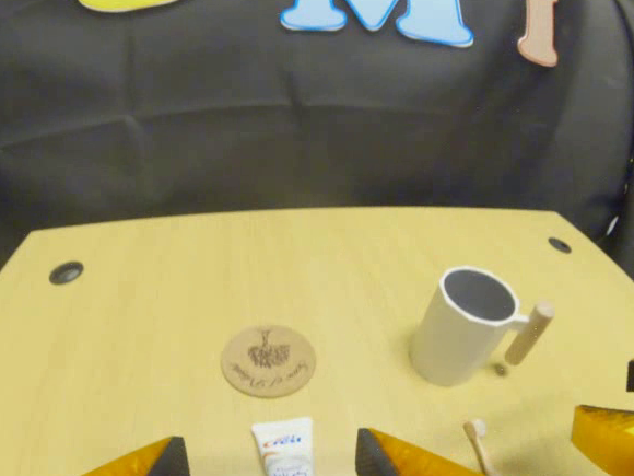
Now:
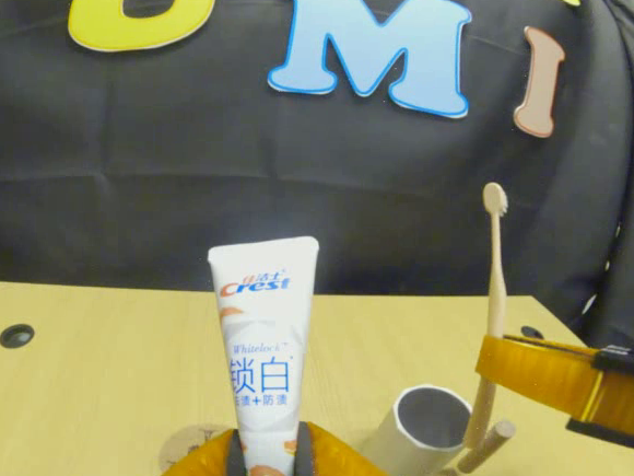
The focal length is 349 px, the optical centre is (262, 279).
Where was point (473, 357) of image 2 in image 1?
[506, 260]
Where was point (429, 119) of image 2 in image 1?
[438, 48]
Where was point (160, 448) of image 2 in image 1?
[220, 352]
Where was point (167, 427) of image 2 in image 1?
[226, 331]
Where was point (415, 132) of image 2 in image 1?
[427, 60]
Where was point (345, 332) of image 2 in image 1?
[383, 239]
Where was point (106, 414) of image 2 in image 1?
[165, 326]
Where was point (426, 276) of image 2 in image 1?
[453, 196]
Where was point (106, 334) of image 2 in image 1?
[156, 258]
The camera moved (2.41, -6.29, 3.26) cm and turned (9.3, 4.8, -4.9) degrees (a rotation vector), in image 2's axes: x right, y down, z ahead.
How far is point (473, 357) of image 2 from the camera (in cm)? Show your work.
Match in image 1: (506, 260)
Lens distortion: too large to triangulate
Estimated depth: about 50.4 cm
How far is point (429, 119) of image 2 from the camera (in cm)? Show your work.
Match in image 1: (438, 48)
Lens distortion: too large to triangulate
Estimated depth: about 61.3 cm
